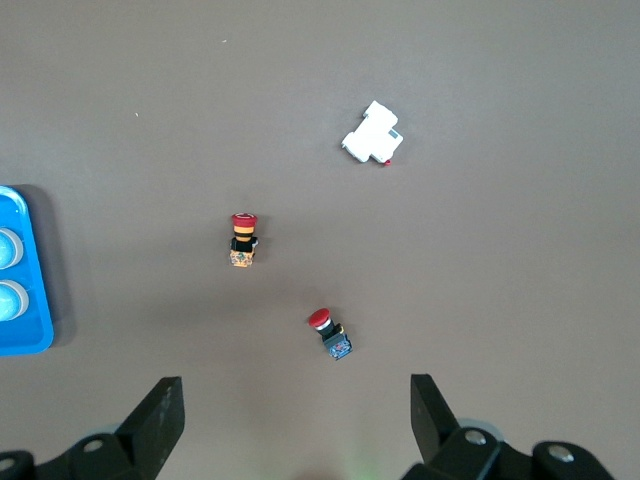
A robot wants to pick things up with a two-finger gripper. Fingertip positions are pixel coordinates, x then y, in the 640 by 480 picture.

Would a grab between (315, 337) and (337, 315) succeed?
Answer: Yes

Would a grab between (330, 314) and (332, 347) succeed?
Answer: No

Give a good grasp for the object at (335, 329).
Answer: [[317, 340], [346, 321]]

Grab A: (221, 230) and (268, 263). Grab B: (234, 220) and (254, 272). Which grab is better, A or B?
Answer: A

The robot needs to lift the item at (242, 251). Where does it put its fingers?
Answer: [[226, 236], [264, 241]]

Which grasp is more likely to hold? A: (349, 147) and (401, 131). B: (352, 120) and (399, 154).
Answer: B

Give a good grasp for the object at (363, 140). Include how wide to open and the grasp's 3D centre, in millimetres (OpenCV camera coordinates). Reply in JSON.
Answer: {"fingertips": [[356, 119], [393, 158]], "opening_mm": 79, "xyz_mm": [78, -150, 569]}

